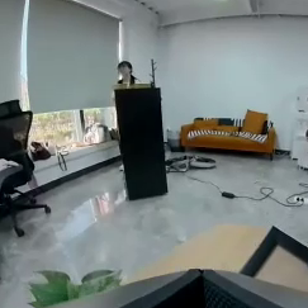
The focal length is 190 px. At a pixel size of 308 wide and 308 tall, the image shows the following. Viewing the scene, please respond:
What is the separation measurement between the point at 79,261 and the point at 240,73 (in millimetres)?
3654

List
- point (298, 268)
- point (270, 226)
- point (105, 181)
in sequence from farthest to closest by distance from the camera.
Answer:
point (105, 181)
point (270, 226)
point (298, 268)

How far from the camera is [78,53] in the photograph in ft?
8.671

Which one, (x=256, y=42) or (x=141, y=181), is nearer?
(x=141, y=181)

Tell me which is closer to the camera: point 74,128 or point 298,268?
point 298,268

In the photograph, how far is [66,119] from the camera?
2717 millimetres

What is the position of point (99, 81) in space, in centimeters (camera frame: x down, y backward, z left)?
(-114.4, -303.9, 87.8)

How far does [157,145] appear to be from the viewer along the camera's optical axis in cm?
177.8

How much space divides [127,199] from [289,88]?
126.51 inches

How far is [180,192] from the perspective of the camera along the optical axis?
1951mm

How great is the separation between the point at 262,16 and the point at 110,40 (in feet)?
8.791

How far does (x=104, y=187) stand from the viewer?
228.5cm

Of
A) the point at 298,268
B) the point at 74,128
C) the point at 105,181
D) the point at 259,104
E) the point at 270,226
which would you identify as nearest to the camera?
the point at 298,268

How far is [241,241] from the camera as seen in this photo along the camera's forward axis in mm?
524

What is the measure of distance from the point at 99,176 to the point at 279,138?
3.138 metres

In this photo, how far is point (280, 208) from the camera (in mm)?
1400

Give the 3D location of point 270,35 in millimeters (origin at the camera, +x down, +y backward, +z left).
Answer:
(-2189, -2767, -1936)

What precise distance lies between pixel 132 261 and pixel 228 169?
189.8 cm

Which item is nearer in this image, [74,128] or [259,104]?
[74,128]

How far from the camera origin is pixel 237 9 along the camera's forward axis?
2.836 m

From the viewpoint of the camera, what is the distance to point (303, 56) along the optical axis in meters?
2.536

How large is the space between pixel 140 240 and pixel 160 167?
0.756 metres

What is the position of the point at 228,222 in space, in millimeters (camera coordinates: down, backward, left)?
(528, -1328, -568)
